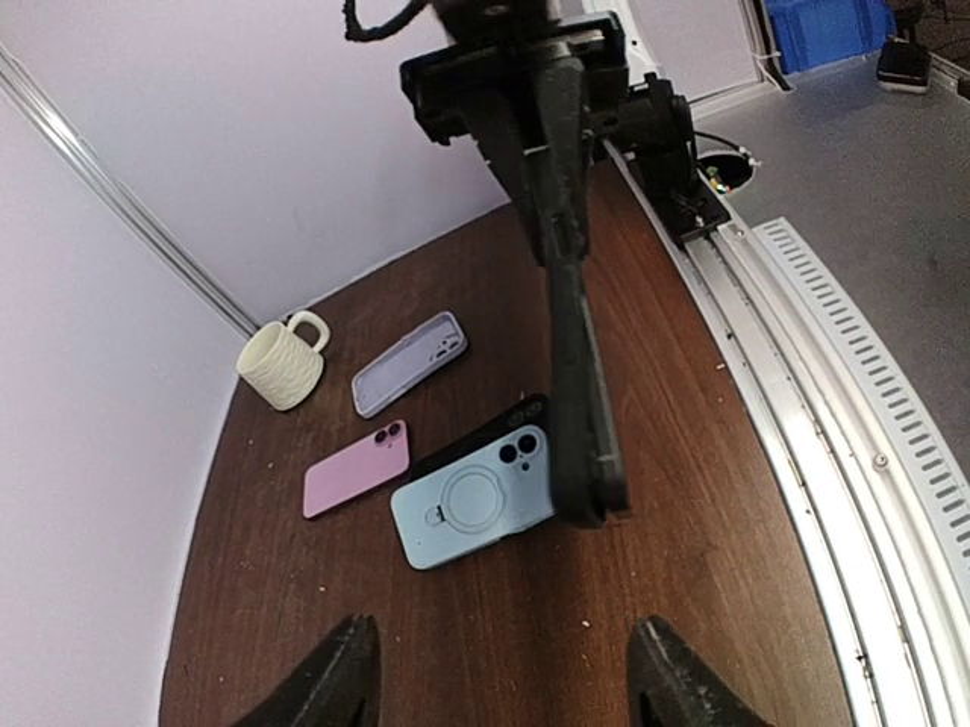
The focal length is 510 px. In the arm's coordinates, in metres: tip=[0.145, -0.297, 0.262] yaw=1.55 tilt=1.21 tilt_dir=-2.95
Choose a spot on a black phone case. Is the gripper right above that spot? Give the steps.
Black phone case: at (531, 409)
Spot straight below the gripper: (694, 703)
Error right in the picture ~ -0.096 m
Error up in the picture ~ 0.256 m
Picture right, in the arm's axes = (cos(yaw), sin(yaw)) = (cos(1.55), sin(1.55)) = (0.021, 1.000)
Picture up, in the arm's axes = (-sin(yaw), cos(yaw)) = (-1.000, 0.021)
Move = error right * picture right + error up * picture up = -0.096 * (0.021, 1.000) + 0.256 * (-1.000, 0.021) = (-0.258, -0.091) m
New position = tip + move = (0.145, -0.297) + (-0.258, -0.091) = (-0.113, -0.388) m
Length of the move = sqrt((-0.258)**2 + (-0.091)**2) = 0.274 m
Lined up (within 0.02 m)? 0.274 >= 0.02, so no
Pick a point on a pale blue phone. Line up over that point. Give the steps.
Pale blue phone: at (490, 496)
Spot straight below the gripper: (694, 703)
Error right in the picture ~ -0.132 m
Error up in the picture ~ 0.175 m
Picture right, in the arm's axes = (cos(yaw), sin(yaw)) = (cos(1.55), sin(1.55)) = (0.021, 1.000)
Picture up, in the arm's axes = (-sin(yaw), cos(yaw)) = (-1.000, 0.021)
Move = error right * picture right + error up * picture up = -0.132 * (0.021, 1.000) + 0.175 * (-1.000, 0.021) = (-0.178, -0.128) m
New position = tip + move = (0.145, -0.297) + (-0.178, -0.128) = (-0.033, -0.425) m
Length of the move = sqrt((-0.178)**2 + (-0.128)**2) = 0.219 m
Already lined up (within 0.02 m)? 0.219 >= 0.02, so no
